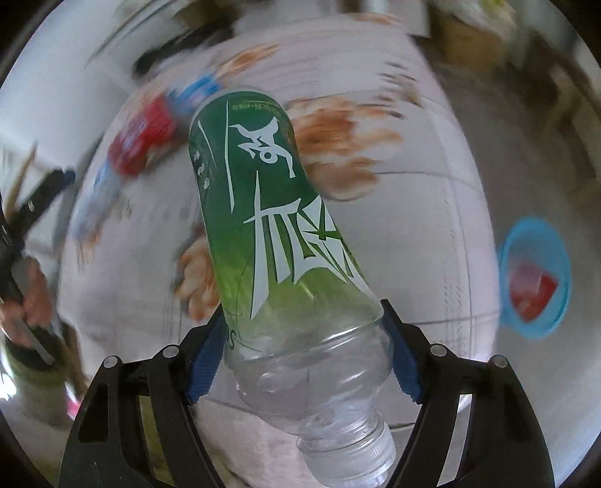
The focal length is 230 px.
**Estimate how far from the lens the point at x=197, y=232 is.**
About 6.6 inches from the camera.

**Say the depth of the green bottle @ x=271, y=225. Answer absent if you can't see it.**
About 3.9 inches from the camera.

